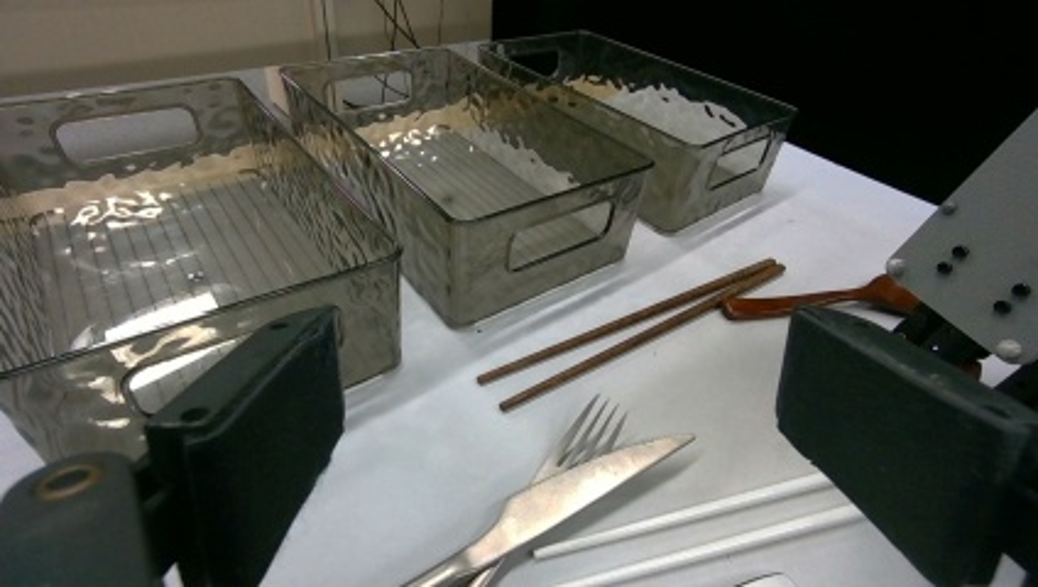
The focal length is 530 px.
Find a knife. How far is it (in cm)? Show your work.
Pixel: (539, 507)
Edges: (535, 485), (558, 523)
Size in pixels = √((558 − 535)² + (523 − 485)²) = 44 px
Real size ≈ 1.8 cm
Distance = focal length × real size / size in pixels = 530 × 1.8 / 44 = 21.7 cm
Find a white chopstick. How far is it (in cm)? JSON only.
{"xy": [723, 505], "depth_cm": 24.5}
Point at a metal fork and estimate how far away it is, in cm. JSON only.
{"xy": [586, 443], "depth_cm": 26.3}
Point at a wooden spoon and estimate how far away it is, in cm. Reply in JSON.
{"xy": [880, 292], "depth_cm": 36.3}
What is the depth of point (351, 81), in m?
0.452
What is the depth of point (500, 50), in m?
0.525
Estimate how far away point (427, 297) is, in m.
0.326
